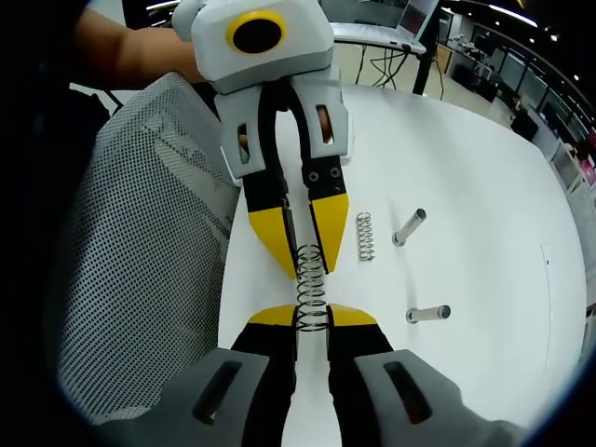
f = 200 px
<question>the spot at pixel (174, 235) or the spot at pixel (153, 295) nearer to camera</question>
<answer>the spot at pixel (153, 295)</answer>
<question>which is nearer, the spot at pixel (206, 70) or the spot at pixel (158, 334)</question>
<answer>the spot at pixel (206, 70)</answer>
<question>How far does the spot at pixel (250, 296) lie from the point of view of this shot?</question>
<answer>18.2 centimetres</answer>
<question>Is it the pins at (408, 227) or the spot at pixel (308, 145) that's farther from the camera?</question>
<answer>the pins at (408, 227)</answer>
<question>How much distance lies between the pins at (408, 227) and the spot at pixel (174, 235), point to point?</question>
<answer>23.3 centimetres</answer>
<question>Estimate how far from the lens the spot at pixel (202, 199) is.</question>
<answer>20.7 centimetres</answer>
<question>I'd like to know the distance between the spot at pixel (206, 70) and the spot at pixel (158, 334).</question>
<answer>21.5 centimetres</answer>
